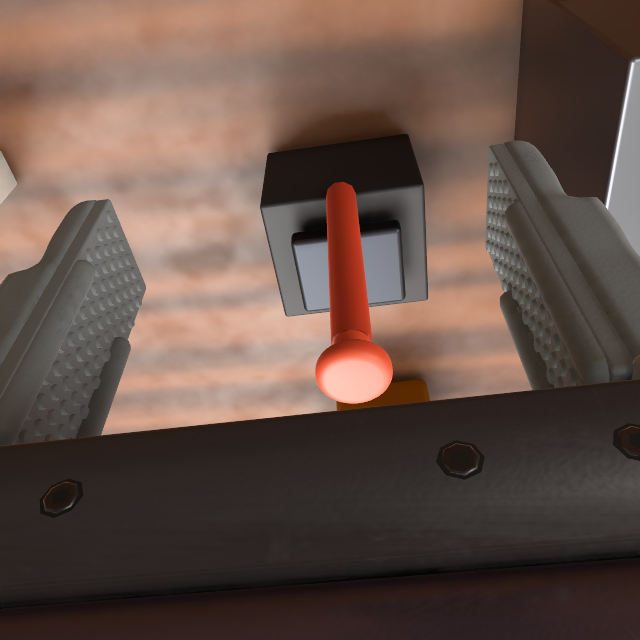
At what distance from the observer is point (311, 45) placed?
339 mm

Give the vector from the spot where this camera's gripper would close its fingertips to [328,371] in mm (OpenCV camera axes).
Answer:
(7, 43, 59)

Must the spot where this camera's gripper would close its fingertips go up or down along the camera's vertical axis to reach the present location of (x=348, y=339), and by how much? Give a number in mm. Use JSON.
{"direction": "down", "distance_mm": 32}

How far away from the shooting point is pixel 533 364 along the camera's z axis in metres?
0.115

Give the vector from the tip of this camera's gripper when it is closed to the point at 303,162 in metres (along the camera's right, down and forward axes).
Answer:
(-0.006, -0.070, 0.208)

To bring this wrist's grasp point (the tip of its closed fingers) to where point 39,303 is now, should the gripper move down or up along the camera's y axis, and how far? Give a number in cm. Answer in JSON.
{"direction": "down", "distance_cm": 2.2}

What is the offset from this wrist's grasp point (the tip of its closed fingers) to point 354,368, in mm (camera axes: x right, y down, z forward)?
(16, 42, 58)

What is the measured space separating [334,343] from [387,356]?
2.4cm

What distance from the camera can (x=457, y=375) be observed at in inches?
20.00

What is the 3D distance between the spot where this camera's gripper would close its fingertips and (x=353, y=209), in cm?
15.1

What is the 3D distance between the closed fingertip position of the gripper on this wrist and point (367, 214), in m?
0.183

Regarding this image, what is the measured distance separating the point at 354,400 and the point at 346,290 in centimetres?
4.8

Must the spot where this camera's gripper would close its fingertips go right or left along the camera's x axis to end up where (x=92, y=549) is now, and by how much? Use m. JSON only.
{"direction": "left", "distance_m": 0.019}

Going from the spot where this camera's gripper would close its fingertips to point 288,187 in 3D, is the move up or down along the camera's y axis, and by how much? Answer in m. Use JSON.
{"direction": "up", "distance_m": 0.050}

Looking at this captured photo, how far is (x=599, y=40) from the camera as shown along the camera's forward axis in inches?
9.24

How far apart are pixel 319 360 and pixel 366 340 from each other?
0.073 feet

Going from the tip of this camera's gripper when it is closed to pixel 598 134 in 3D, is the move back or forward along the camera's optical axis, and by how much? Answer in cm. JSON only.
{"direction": "forward", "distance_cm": 9.4}

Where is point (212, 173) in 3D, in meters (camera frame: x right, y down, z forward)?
(-0.070, -0.095, 0.388)

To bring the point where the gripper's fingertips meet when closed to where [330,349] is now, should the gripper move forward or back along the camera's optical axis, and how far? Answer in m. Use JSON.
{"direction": "forward", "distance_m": 0.059}

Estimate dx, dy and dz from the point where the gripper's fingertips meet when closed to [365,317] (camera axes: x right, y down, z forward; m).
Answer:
(0.022, 0.024, 0.081)
